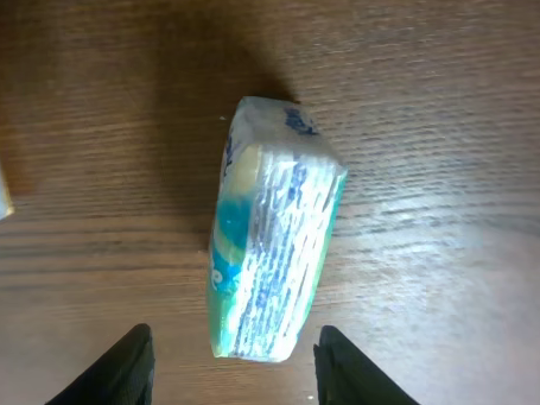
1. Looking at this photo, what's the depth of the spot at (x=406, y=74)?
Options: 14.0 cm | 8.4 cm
14.0 cm
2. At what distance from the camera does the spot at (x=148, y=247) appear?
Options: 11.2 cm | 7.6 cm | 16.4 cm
16.4 cm
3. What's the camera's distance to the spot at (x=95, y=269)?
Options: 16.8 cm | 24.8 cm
16.8 cm
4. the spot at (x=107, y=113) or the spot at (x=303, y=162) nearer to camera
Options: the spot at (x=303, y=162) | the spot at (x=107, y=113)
the spot at (x=303, y=162)
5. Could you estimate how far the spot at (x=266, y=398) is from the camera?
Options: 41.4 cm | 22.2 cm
22.2 cm
